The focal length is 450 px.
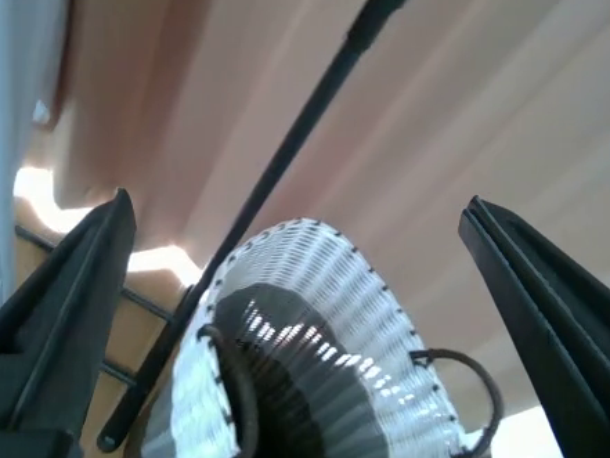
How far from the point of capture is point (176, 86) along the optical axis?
2.417ft

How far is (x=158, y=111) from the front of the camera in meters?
0.774

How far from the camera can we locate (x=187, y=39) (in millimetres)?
678

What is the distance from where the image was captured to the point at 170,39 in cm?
67.8

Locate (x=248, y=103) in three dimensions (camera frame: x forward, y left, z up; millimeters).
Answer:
(743, 94, 209)

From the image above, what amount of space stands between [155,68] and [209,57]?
0.096 m

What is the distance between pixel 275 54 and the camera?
679 millimetres

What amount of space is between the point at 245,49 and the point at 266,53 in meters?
0.033

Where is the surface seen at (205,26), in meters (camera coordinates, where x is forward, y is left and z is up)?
(0.663, 0.149, 0.303)

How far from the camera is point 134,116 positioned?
2.585 ft

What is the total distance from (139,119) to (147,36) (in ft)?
0.530

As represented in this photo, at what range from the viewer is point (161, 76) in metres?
0.725

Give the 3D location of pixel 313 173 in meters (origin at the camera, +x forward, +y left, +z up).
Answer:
(0.780, -0.014, 0.095)

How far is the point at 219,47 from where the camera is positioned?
26.95 inches

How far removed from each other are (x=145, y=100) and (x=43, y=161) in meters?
0.292

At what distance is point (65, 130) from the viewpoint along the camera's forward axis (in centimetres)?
80.1
